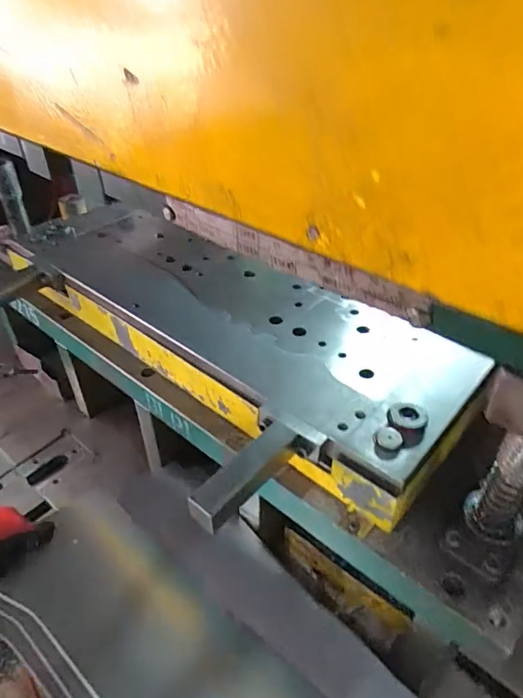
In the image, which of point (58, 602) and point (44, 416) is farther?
point (44, 416)

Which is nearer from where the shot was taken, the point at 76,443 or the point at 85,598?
the point at 85,598

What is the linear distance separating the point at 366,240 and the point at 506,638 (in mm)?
445

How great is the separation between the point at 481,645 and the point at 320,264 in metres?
0.410

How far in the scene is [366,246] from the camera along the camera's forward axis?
0.116m

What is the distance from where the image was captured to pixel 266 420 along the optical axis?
0.514 meters

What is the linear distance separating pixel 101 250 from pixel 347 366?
0.468 m

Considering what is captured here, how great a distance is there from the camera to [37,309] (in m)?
0.773

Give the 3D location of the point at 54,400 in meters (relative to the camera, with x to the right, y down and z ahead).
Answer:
(-0.387, 0.096, 0.902)

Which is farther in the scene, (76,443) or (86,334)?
(76,443)

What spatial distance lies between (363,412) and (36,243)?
0.606 meters

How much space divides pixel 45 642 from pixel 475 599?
41.4 cm

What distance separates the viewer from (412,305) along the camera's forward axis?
0.180 meters

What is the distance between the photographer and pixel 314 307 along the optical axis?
0.669 meters

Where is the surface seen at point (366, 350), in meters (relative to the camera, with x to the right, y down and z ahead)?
(0.133, 0.001, 0.612)

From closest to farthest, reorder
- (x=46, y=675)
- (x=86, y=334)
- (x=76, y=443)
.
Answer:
(x=46, y=675) < (x=86, y=334) < (x=76, y=443)

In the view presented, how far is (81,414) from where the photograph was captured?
0.874 m

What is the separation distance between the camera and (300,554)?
66.0cm

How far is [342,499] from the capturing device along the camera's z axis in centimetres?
51.0

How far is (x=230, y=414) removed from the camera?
589mm

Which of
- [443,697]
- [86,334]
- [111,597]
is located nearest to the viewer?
[443,697]

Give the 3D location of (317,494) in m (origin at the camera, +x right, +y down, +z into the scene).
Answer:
(0.061, 0.158, 0.525)

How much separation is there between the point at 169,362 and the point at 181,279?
6.15 inches
